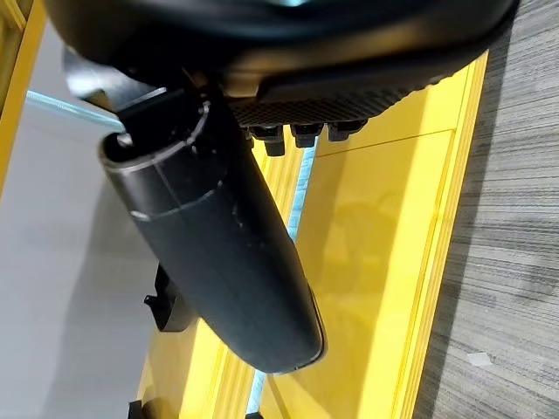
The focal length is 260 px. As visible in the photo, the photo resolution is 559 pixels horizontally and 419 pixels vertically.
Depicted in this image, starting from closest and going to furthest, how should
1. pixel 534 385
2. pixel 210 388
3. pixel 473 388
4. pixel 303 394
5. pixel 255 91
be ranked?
1. pixel 255 91
2. pixel 210 388
3. pixel 534 385
4. pixel 473 388
5. pixel 303 394

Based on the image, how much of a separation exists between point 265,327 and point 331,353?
2.022 feet

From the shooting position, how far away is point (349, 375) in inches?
21.74

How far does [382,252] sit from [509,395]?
35.0cm

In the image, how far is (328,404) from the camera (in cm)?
58.4

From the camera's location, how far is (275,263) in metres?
0.070

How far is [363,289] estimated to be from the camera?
0.575m

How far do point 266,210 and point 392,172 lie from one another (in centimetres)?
58.7

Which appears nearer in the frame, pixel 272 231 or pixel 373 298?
pixel 272 231

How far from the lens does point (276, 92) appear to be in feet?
0.200

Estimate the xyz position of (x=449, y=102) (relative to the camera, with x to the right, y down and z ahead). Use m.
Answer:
(0.329, -0.223, 0.514)

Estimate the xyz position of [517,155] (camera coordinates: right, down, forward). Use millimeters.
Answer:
(515, -134, 572)

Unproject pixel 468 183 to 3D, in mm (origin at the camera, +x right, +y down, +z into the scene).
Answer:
(458, -82, 643)

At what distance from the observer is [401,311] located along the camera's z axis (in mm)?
491

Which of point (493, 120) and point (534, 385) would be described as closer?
point (534, 385)

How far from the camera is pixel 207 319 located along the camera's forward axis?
0.252 ft

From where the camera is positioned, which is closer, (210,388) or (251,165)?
(251,165)

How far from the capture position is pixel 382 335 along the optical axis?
20.16 inches

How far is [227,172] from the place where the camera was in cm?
5.9

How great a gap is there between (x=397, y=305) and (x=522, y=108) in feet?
1.707

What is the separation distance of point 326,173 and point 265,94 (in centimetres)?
75.9

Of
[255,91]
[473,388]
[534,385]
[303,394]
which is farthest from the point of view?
[303,394]

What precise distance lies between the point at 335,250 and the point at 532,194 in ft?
1.373
